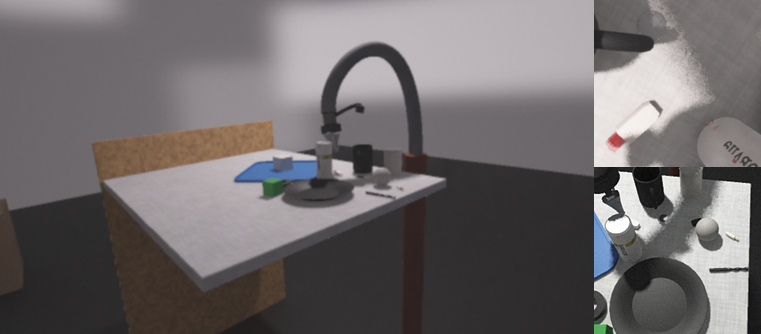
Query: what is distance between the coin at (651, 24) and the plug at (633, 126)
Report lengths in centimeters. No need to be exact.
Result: Approximately 9 cm
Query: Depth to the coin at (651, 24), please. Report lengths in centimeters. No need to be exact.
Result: Approximately 21 cm
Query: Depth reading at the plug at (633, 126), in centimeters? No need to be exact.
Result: Approximately 21 cm
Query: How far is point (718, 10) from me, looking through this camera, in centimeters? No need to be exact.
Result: Approximately 22 cm
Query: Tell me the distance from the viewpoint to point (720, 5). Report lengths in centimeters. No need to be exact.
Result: Approximately 22 cm
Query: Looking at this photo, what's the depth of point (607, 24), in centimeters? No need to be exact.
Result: Approximately 20 cm
